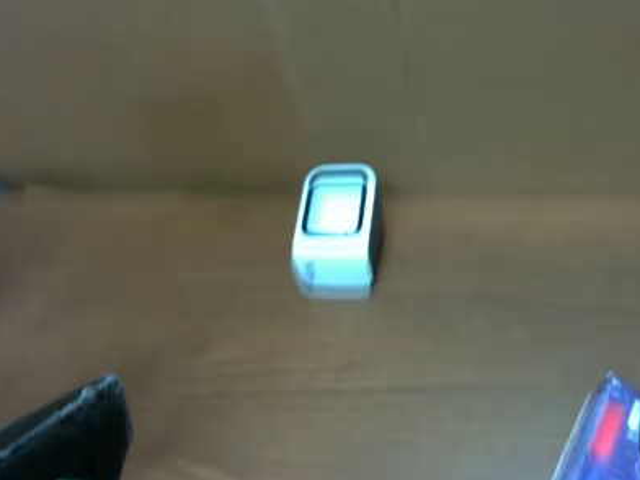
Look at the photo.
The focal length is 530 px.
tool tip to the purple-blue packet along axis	154 mm
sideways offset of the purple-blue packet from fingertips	132 mm to the right
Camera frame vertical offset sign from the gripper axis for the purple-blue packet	down
